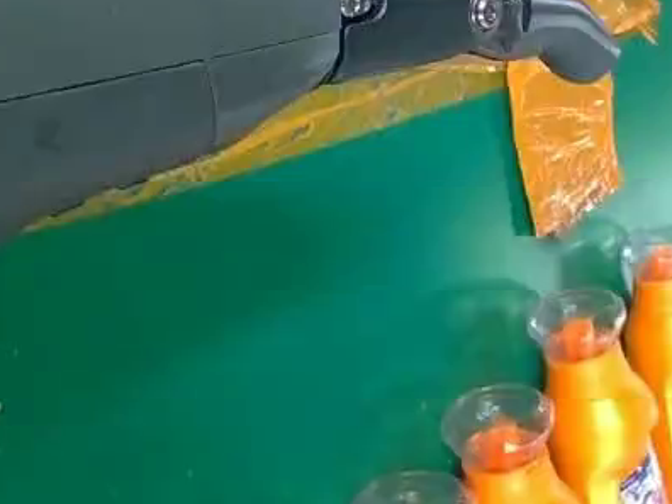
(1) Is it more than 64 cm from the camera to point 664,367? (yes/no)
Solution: No
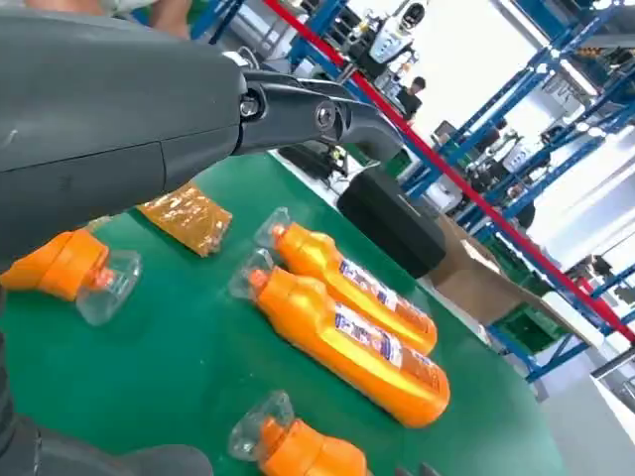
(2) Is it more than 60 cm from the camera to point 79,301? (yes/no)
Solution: No
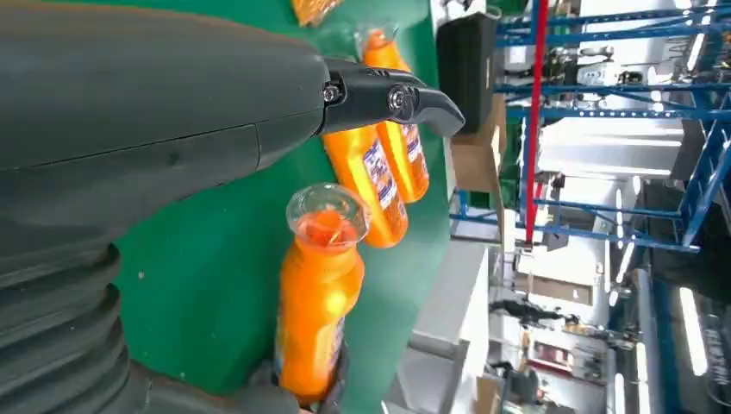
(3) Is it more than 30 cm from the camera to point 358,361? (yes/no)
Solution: Yes
